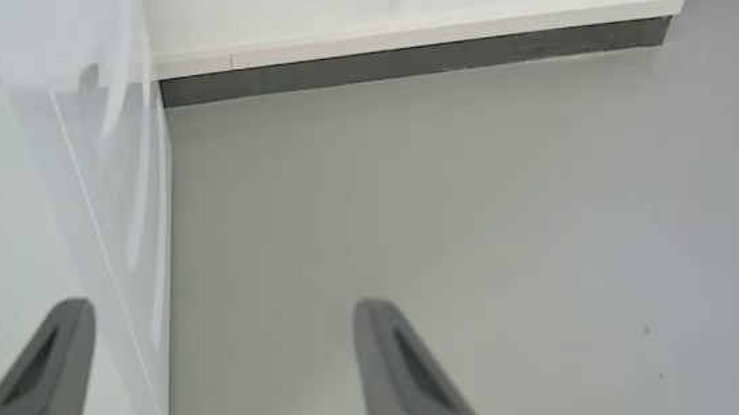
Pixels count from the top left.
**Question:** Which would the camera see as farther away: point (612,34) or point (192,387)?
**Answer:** point (612,34)

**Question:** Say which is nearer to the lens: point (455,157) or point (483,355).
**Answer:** point (483,355)

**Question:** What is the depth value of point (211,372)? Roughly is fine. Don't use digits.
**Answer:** fifty-nine centimetres

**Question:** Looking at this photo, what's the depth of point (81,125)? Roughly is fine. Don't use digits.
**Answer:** thirty-four centimetres

